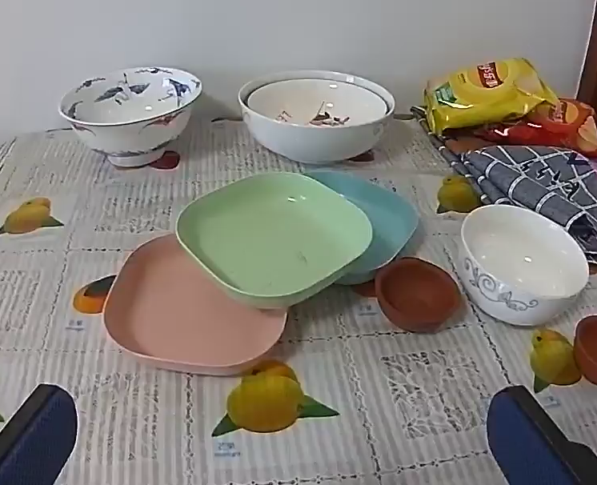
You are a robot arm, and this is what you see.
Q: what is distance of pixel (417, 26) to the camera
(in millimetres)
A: About 671mm from the camera.
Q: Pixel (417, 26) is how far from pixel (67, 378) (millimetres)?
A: They're about 646mm apart.
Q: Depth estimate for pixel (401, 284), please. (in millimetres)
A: Roughly 410mm.
